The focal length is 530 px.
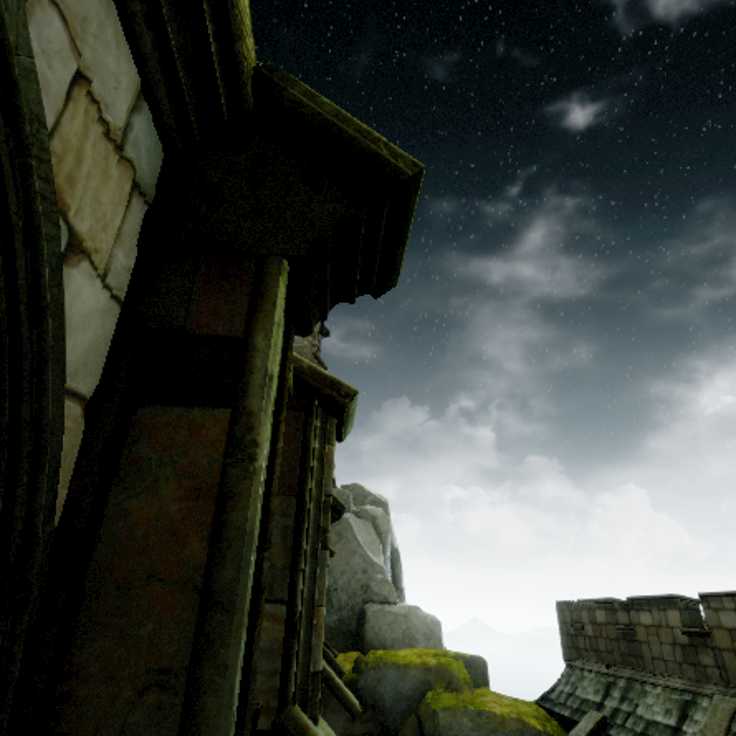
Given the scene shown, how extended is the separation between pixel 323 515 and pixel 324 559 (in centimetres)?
31

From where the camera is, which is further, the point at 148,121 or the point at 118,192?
the point at 148,121

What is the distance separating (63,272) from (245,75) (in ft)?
3.00

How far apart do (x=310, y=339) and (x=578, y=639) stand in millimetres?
21958

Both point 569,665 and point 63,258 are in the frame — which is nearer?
point 63,258

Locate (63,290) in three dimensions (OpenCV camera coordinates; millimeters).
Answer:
(-619, -162, 1037)

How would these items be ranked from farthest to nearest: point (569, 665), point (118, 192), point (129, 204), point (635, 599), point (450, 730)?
1. point (569, 665)
2. point (450, 730)
3. point (635, 599)
4. point (129, 204)
5. point (118, 192)

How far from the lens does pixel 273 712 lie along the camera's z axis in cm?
357

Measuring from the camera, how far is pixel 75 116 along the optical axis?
1.06 meters

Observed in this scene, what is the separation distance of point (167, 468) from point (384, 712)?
2306 cm

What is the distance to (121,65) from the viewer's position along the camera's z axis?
48.8 inches

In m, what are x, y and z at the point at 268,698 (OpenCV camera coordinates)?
(-0.64, 2.04, 3.59)

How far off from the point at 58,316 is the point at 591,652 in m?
23.1

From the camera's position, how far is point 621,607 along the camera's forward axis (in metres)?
18.8

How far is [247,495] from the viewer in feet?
4.09

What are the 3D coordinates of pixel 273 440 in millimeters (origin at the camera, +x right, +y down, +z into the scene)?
(-306, 221, 1728)

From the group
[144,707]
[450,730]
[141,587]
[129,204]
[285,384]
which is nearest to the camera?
[144,707]

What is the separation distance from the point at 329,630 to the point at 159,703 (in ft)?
95.0

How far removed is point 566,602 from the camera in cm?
2228

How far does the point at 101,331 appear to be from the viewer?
1.31 meters

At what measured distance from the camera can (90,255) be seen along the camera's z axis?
1196 mm

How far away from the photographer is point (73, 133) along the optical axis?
1.06 m

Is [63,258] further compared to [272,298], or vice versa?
[272,298]
